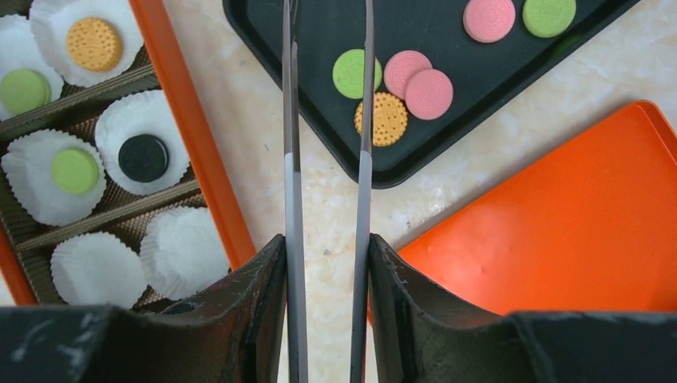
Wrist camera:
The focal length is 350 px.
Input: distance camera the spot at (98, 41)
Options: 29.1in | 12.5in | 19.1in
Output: 12.5in
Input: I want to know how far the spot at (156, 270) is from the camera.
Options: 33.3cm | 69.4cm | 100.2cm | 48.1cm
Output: 33.3cm
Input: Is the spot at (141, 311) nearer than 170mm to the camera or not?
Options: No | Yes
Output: No
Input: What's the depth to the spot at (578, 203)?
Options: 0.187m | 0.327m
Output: 0.327m
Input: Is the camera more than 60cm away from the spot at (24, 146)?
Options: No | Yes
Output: No
